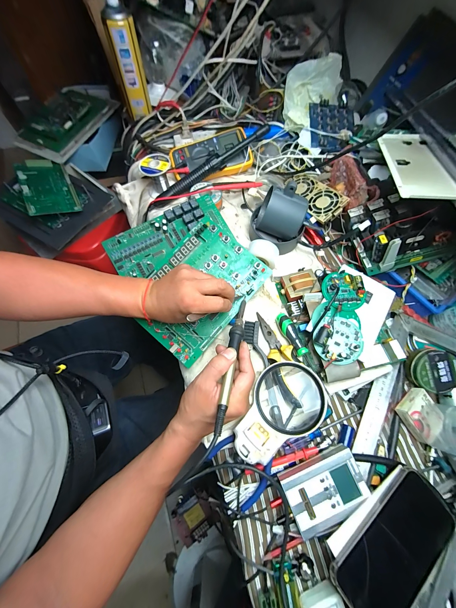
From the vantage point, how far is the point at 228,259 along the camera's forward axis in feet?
1.32

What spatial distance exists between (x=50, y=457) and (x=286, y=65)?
88.6cm

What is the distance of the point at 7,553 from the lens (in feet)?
0.84

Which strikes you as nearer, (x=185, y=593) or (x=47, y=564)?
(x=47, y=564)

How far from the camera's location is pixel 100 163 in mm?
775

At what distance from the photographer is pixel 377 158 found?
43.3 centimetres

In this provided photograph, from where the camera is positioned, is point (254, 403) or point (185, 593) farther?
point (185, 593)

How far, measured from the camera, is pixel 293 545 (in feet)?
0.95

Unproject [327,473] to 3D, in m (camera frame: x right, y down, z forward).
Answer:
(0.131, 0.222, 0.302)

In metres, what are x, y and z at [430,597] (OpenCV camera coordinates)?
(0.224, 0.326, 0.254)

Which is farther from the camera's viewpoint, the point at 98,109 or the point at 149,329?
the point at 98,109

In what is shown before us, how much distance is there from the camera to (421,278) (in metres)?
0.40

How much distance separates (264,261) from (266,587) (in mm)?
444

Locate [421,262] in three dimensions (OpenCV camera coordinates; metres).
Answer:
(0.324, -0.069, 0.384)

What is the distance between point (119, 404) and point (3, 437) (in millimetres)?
265

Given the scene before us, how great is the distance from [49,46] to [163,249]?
0.92m

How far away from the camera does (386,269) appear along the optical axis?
393 millimetres

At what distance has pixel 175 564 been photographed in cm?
76.8

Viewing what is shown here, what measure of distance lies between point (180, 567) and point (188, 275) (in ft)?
3.34

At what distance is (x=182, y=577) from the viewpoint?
0.74 meters

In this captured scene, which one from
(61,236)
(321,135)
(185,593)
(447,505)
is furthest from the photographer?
(185,593)

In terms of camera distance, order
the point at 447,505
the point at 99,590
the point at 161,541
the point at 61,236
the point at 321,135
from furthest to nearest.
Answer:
the point at 161,541
the point at 61,236
the point at 321,135
the point at 447,505
the point at 99,590

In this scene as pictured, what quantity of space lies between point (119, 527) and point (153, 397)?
278mm
